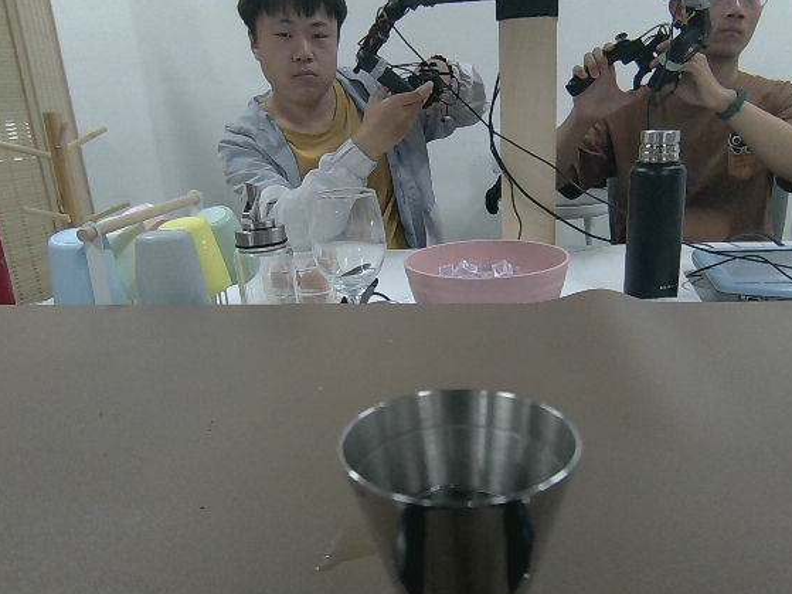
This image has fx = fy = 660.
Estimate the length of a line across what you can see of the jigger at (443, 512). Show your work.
True size ≈ 3.9 cm
Opposite edges: (350, 478), (541, 549)
Size in the image = √((541 - 350)² + (549 - 478)²) = 204 px
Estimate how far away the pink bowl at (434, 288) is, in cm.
73.0
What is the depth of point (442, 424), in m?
0.152
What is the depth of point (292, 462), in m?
0.348
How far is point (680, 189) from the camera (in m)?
0.836
